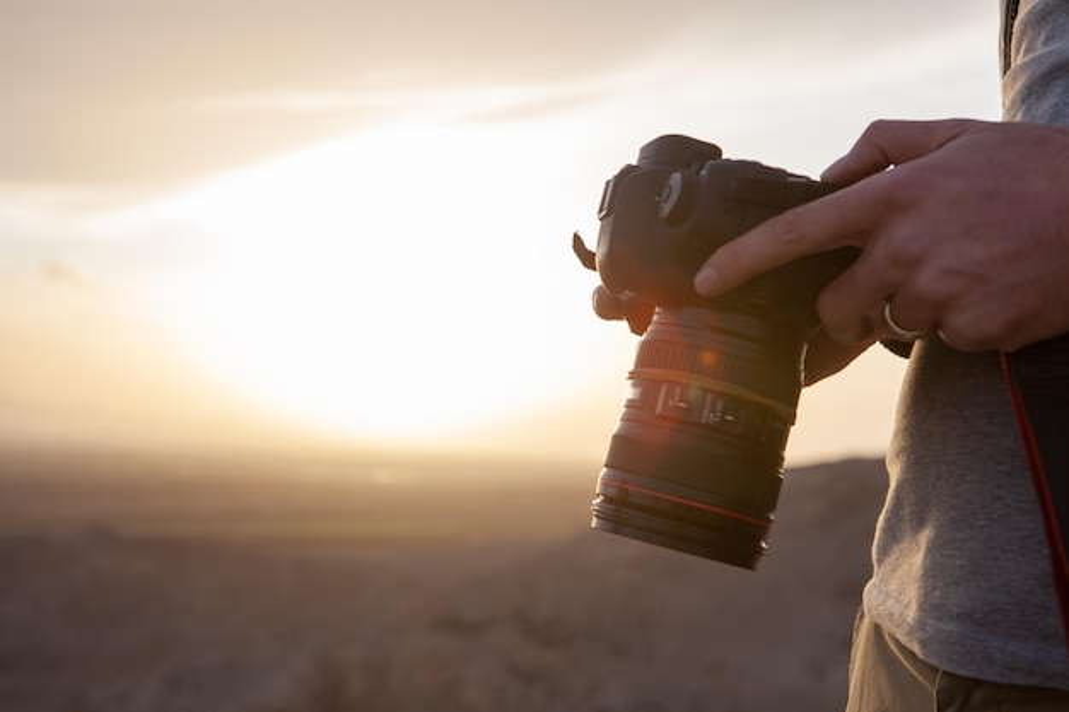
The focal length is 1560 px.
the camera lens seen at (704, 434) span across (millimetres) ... 74
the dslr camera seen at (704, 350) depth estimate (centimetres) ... 69
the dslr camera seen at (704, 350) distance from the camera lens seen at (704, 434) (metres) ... 0.04
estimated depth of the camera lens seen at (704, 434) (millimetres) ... 694
